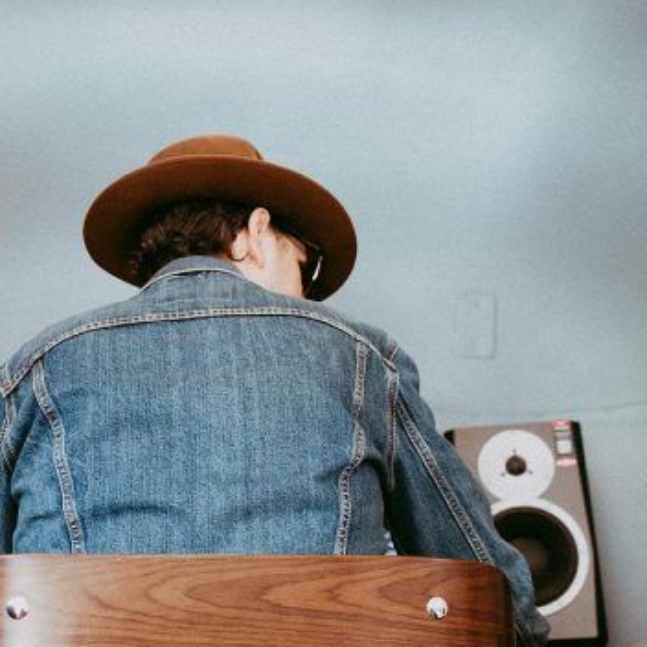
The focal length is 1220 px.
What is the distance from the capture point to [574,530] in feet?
7.91

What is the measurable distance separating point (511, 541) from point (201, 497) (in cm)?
155

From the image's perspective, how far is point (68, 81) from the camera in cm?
245

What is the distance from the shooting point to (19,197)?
264 cm

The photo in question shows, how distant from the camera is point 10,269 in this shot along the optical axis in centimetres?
273

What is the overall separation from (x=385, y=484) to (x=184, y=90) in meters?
1.58

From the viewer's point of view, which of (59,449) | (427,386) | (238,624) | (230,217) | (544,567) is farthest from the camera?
(427,386)

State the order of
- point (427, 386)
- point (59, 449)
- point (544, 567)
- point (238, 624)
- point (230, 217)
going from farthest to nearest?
point (427, 386)
point (544, 567)
point (230, 217)
point (59, 449)
point (238, 624)

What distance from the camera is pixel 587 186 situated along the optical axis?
264cm

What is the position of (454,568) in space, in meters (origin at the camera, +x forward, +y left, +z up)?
(0.84, -0.09, -0.17)

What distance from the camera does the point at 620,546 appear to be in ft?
9.03

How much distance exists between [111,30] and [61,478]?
1565 mm

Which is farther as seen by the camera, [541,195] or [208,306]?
[541,195]

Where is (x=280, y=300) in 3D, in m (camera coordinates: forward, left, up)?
(1.11, 0.04, 0.02)

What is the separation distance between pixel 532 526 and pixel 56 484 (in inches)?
62.6

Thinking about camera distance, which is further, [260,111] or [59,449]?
[260,111]

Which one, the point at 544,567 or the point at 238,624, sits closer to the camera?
the point at 238,624

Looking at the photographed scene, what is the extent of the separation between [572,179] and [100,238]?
1.31m

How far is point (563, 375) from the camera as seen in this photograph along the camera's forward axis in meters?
2.84

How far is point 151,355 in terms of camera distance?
3.39 ft

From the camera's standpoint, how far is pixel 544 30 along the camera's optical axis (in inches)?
94.3

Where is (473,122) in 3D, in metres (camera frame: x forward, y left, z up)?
(2.57, -0.31, 0.42)

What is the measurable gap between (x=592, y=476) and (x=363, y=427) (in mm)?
1867
